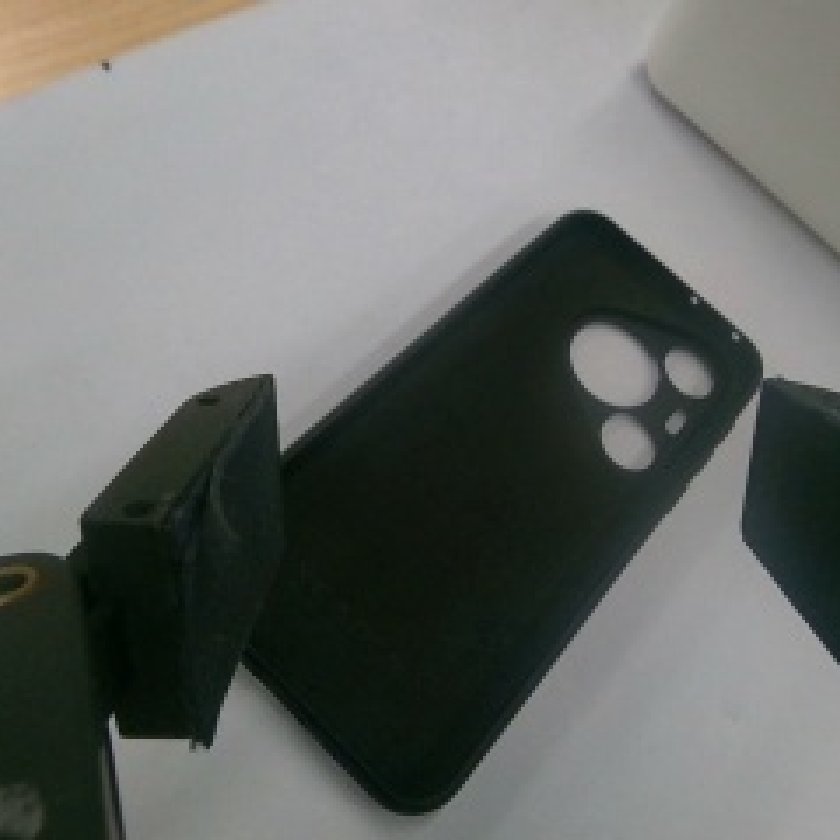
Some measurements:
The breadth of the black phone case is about eight centimetres.
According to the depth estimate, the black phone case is nineteen centimetres from the camera.
